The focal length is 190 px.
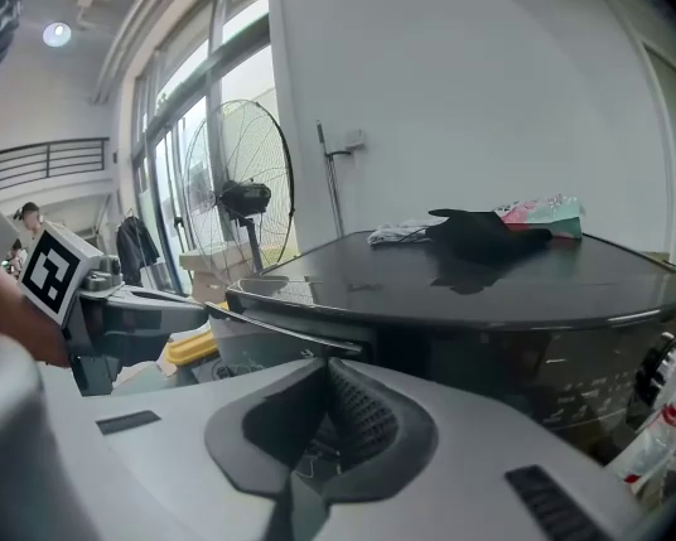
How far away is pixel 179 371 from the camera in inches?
22.09

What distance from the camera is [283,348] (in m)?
0.136

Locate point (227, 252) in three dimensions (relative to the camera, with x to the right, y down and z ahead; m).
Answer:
(-0.667, -0.105, 1.042)

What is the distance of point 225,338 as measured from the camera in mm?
157

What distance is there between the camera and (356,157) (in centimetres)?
79.1

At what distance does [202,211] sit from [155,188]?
1305mm

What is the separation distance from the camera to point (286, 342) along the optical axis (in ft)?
0.439

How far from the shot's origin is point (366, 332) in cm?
13.0

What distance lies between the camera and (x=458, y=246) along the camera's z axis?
0.758 ft

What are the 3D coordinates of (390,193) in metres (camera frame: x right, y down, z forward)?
(0.235, -0.340, 0.799)

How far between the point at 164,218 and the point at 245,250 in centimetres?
231.8

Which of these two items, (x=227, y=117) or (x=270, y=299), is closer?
(x=270, y=299)

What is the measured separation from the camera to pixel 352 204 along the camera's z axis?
86.9 cm

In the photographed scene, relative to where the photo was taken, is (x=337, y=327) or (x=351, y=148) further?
(x=351, y=148)

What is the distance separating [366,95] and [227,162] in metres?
1.348

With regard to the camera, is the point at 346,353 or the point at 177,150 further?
the point at 177,150

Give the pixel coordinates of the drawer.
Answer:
(284,323)

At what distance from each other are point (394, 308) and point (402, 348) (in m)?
0.028
